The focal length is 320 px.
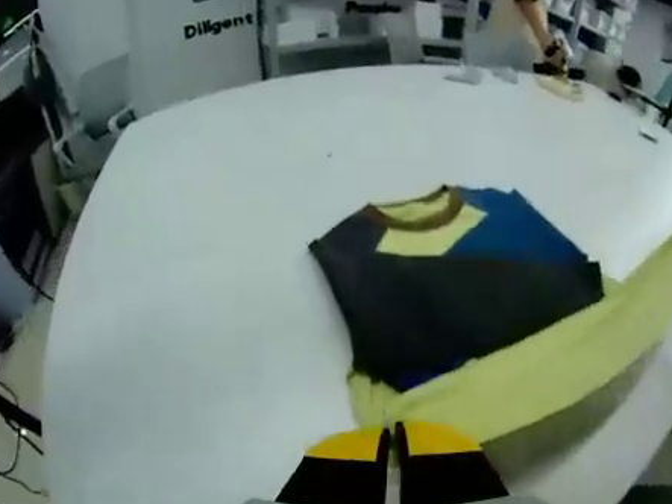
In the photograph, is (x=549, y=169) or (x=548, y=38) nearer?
(x=549, y=169)

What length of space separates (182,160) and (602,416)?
731mm

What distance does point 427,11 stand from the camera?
1854 millimetres

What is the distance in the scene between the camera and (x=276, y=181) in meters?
0.47

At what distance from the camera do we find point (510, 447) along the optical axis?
0.19 m

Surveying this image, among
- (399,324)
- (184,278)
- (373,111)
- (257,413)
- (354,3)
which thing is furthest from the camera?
(354,3)

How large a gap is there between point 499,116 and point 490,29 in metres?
0.94

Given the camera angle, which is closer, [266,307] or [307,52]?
[266,307]

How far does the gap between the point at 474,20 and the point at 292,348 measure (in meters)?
2.66

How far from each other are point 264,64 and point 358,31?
84.1 centimetres

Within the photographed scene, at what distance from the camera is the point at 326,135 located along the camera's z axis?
1.870 feet

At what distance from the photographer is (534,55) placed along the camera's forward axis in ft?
3.77

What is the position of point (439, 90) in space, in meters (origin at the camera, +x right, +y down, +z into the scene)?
(0.270, -0.459, 0.790)

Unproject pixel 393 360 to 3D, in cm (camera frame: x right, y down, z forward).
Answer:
(4.5, 8.7, 24.5)

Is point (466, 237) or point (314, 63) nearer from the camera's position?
point (466, 237)

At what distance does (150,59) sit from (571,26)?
3.71m

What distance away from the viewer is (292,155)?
52.3 cm

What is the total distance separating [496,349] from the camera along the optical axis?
0.25 meters

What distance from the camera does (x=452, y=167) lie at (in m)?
0.48

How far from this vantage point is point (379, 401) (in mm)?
233

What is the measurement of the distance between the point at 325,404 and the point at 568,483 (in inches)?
8.63

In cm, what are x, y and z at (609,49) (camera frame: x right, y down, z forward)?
(348.6, -292.8, 250.6)

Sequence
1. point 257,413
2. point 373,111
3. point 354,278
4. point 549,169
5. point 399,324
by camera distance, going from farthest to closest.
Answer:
point 373,111
point 549,169
point 354,278
point 399,324
point 257,413
